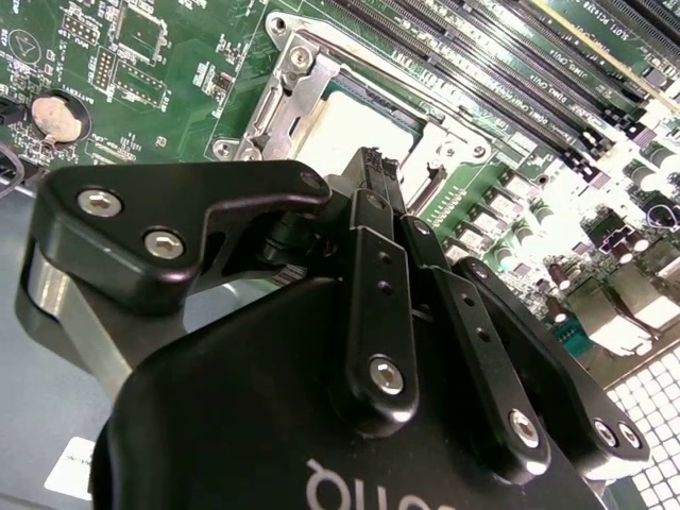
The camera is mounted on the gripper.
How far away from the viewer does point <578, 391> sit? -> 3.8in.
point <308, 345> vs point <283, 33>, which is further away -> Point <283, 33>.
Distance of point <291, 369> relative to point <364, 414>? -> 0.6in.
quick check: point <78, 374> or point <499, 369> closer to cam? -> Point <499, 369>.
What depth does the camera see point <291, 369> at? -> 2.8in.
